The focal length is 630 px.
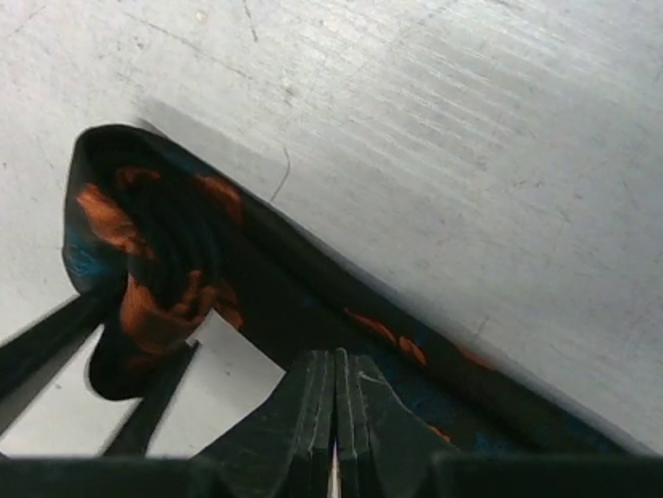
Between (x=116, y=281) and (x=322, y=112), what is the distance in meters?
0.07

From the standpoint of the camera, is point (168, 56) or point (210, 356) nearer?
point (168, 56)

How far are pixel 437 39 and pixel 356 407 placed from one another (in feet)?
0.27

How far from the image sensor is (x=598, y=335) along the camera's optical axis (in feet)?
0.50

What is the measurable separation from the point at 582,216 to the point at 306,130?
0.07 meters

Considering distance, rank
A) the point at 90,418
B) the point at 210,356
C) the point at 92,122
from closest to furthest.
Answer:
the point at 92,122 → the point at 210,356 → the point at 90,418

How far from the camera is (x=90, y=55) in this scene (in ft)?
0.63

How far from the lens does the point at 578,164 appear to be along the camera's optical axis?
0.14 m

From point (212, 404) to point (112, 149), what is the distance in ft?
0.37

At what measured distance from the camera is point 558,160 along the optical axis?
5.42 inches

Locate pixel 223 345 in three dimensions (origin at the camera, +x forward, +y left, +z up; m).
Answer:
(0.228, 0.039, -0.035)

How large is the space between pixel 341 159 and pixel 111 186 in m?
0.06

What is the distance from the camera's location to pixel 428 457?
0.08m

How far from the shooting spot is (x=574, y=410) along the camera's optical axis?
0.17 m

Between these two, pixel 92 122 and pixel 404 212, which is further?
pixel 92 122

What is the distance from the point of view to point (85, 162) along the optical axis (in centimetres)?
17.6

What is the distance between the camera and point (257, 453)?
0.08 metres

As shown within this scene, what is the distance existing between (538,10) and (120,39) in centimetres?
11.7

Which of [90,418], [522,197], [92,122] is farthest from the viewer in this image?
[90,418]

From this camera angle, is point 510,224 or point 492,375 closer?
point 510,224

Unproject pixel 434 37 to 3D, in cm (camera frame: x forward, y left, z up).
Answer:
(13.8, -2.3, 4.6)

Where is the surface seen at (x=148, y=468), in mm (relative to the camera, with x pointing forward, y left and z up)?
(32, 9, -11)

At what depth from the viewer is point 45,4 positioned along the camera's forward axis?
190 mm
